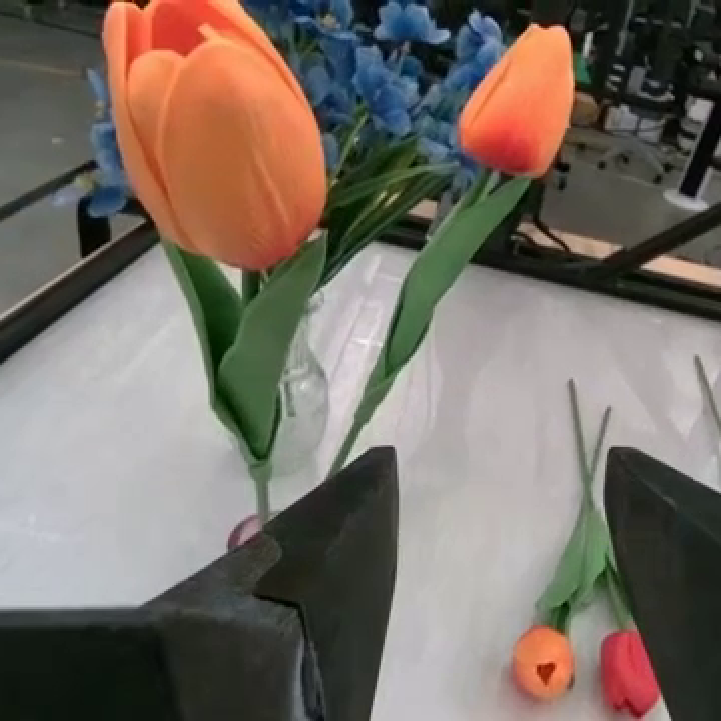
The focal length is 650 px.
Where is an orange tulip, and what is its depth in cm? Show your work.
Position in the image: (211, 111)
Opposite edges: (121, 146), (313, 116)
Apparent size = sqrt((313 - 121)^2 + (146 - 116)^2) = 194 px
True size: about 3.0 cm
Distance from the camera = focal length * true size / apparent size = 650 * 3.0 / 194 = 10.1 cm
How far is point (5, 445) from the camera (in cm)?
44.1
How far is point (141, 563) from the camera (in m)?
0.39
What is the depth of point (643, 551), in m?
0.09
